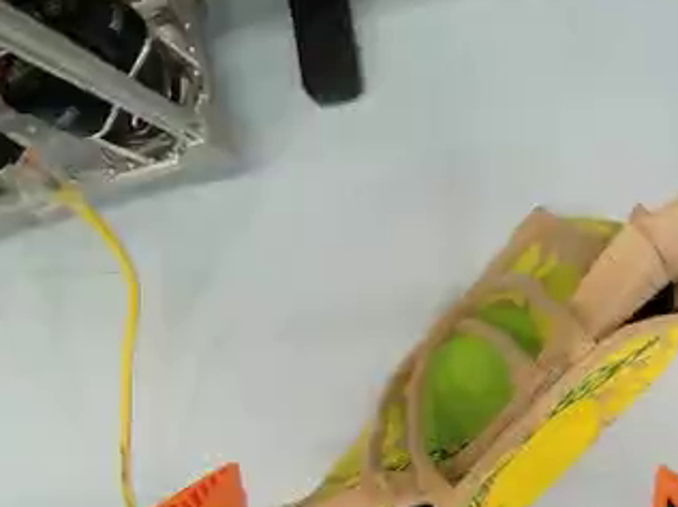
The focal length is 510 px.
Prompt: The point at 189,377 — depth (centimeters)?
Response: 71 cm

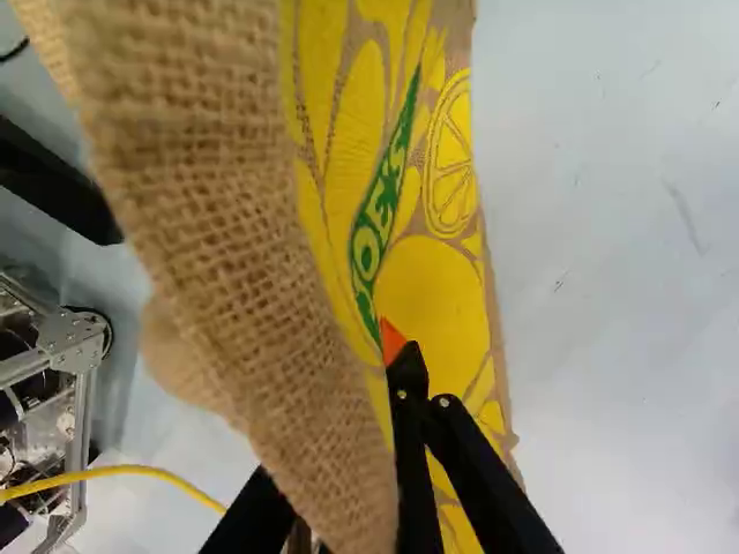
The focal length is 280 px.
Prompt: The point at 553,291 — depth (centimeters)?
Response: 30 cm

